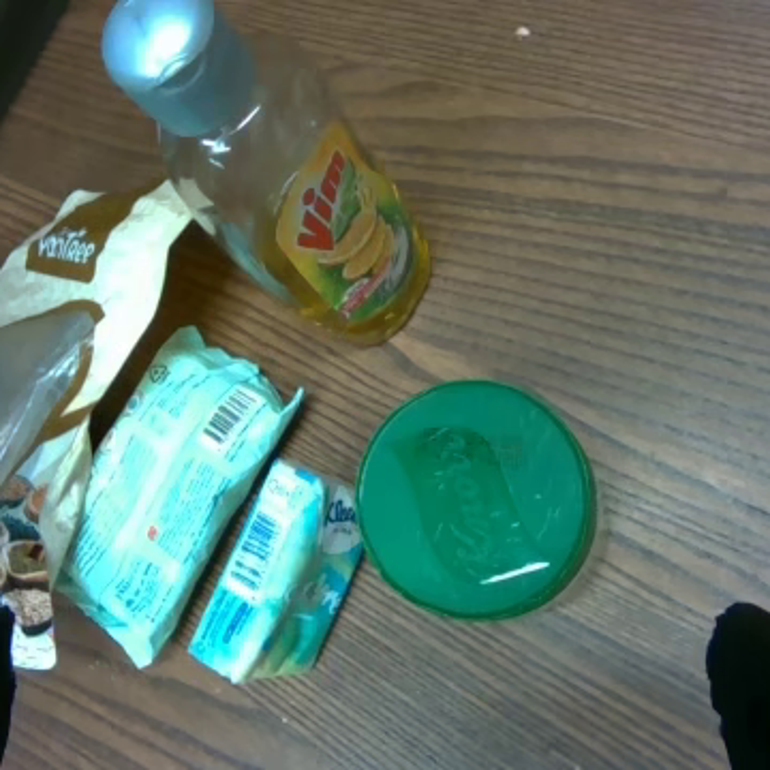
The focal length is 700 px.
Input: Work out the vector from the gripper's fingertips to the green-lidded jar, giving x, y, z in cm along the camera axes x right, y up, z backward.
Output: (2.7, 0.0, -9.3)
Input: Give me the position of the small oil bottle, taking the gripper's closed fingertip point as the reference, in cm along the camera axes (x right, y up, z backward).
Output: (-2.7, 9.2, -10.7)
